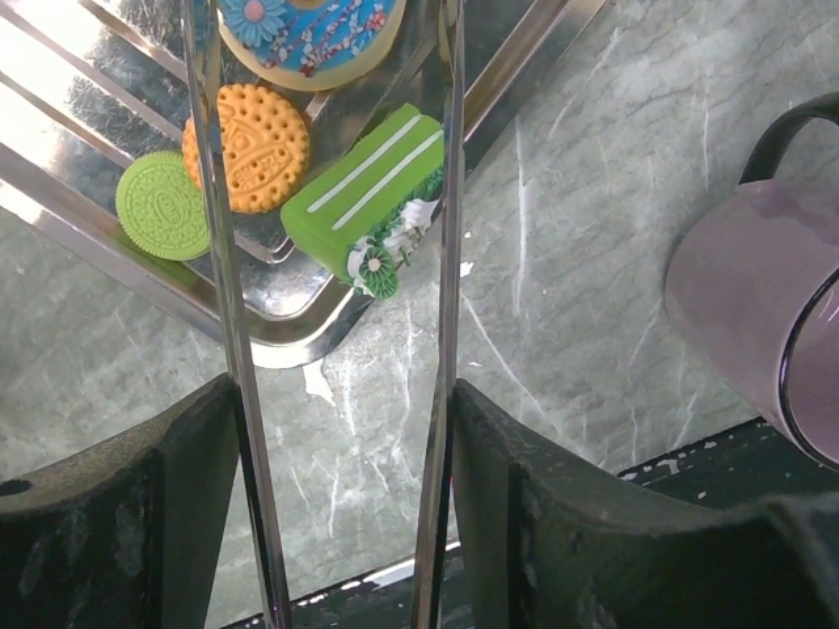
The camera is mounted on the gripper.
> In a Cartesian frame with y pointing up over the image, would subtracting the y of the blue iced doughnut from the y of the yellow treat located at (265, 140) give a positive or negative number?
negative
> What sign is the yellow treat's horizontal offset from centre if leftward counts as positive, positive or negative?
positive
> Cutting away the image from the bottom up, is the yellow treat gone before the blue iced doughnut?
yes
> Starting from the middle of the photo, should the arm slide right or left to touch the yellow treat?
left
